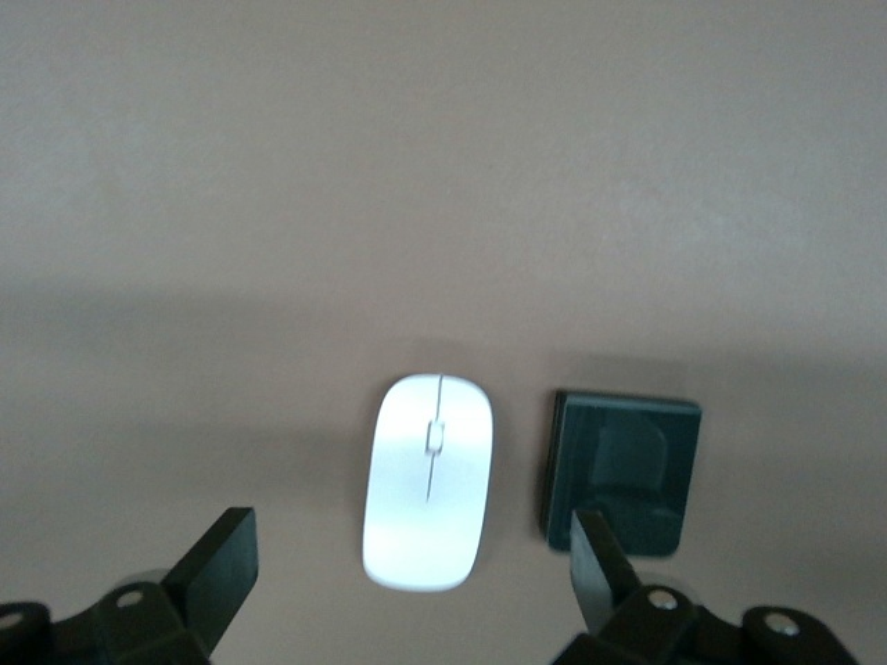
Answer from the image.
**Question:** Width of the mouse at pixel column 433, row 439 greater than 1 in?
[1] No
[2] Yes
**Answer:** 2

